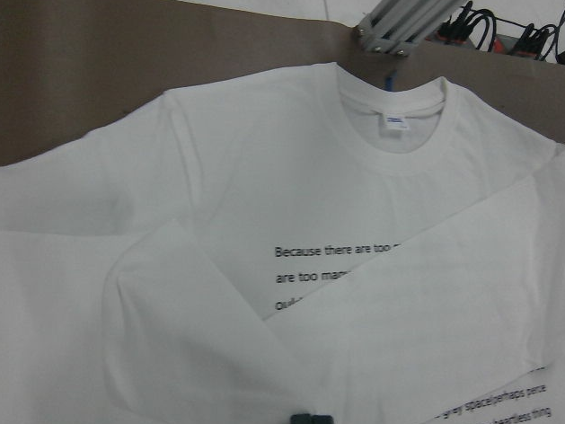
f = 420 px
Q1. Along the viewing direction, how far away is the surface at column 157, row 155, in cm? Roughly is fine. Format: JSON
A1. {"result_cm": 35}

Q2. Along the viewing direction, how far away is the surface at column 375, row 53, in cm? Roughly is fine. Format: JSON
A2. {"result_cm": 47}

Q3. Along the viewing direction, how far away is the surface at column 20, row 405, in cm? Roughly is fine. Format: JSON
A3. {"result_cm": 27}

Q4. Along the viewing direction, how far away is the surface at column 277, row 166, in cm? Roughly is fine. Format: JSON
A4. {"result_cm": 39}

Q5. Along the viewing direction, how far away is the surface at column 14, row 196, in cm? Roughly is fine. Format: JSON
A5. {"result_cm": 30}

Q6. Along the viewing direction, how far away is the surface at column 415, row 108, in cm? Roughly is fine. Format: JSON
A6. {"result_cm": 48}

